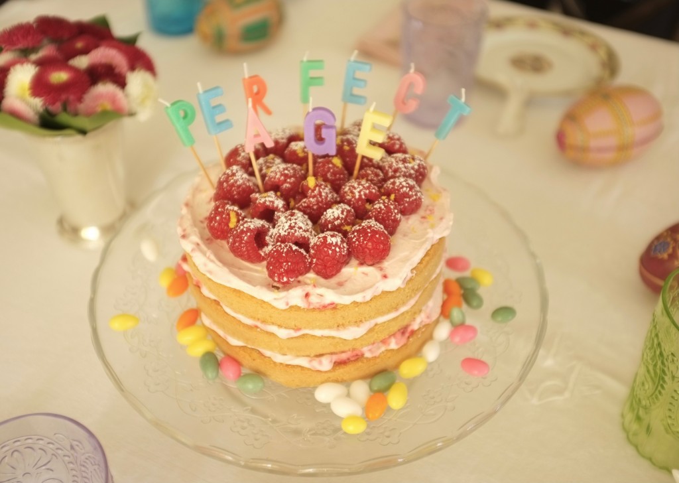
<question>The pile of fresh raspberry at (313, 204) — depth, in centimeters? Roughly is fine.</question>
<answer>63</answer>
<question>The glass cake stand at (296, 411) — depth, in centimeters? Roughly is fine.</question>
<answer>64</answer>
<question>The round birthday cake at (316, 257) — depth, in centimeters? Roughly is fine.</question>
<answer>60</answer>
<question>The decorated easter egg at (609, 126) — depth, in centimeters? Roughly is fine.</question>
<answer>80</answer>
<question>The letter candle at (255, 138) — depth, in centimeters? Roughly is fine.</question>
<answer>65</answer>
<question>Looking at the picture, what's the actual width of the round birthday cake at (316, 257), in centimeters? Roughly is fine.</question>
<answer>17</answer>
